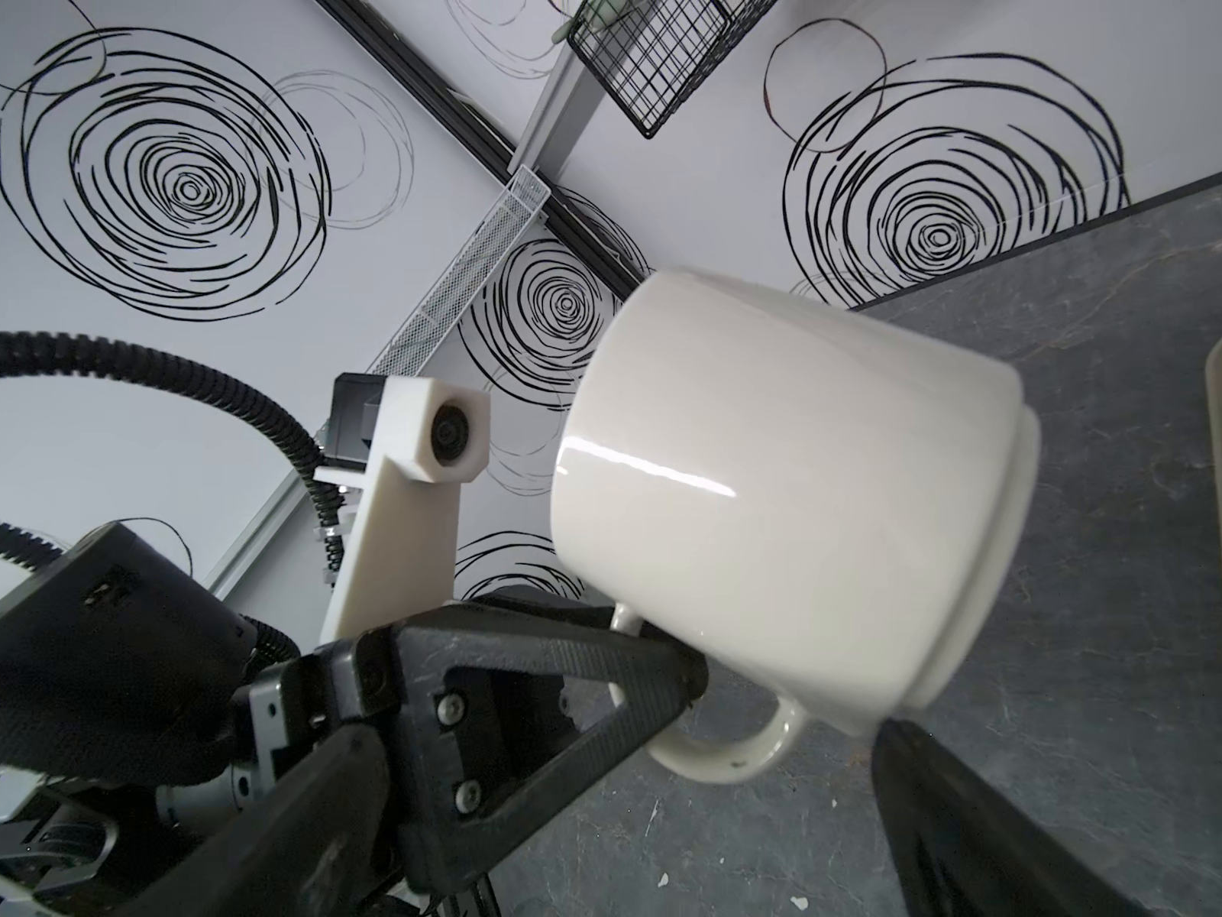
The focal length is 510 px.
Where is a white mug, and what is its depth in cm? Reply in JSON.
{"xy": [797, 460], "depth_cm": 9.2}
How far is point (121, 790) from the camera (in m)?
0.188
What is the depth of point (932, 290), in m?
0.532
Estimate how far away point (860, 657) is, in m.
0.089
